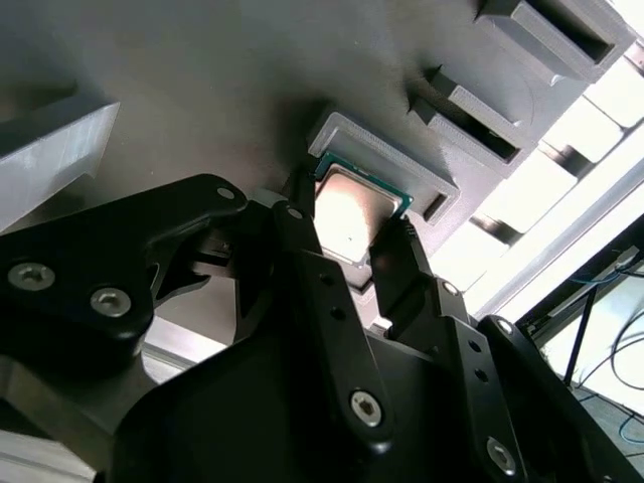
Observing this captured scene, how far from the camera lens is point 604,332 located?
117.2 centimetres

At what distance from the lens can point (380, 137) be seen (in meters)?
0.151

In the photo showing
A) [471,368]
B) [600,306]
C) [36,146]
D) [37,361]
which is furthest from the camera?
[600,306]

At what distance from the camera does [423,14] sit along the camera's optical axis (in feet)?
0.424

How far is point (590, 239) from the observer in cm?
18.1

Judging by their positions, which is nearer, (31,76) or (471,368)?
(471,368)

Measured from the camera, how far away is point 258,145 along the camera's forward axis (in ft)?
0.503

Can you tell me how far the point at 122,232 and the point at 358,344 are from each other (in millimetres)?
52

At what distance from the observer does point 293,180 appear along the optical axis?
13.8cm

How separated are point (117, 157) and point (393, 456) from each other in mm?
147

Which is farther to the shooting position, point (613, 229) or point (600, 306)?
point (600, 306)

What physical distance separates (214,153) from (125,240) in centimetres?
8.4

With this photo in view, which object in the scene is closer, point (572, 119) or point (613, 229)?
point (572, 119)

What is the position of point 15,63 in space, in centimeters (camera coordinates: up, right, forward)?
(6.2, -10.8, 13.9)

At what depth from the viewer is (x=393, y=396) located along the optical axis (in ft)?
0.248

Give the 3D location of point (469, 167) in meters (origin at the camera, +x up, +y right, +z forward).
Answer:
(0.028, 0.058, 0.156)

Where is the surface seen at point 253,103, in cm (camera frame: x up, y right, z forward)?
(5.0, -2.5, 14.5)

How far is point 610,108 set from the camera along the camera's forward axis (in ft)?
0.495

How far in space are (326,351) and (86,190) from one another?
0.142 metres

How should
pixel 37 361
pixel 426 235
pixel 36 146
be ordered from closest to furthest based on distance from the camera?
pixel 37 361 < pixel 36 146 < pixel 426 235

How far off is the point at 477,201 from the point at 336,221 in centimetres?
6.0

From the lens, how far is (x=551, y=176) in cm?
16.5

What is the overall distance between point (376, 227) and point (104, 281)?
4.15 inches
